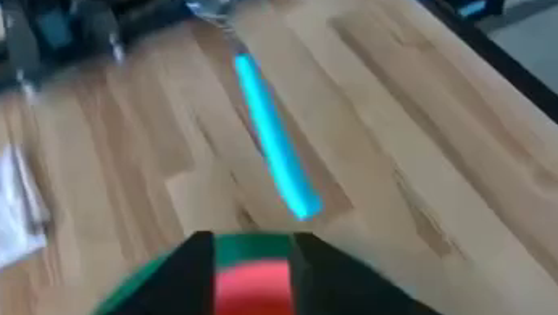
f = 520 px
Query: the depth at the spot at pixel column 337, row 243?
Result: Close to 40.6 centimetres.
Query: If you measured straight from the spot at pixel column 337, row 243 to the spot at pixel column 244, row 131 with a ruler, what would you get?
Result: About 14.2 centimetres apart.
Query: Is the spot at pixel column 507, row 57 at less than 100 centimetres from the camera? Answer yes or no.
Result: Yes
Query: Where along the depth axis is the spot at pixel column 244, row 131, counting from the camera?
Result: Close to 48.5 centimetres.
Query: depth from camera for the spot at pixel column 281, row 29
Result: It's roughly 56.8 centimetres from the lens.
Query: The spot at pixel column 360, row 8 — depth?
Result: I'd say 57.3 centimetres.
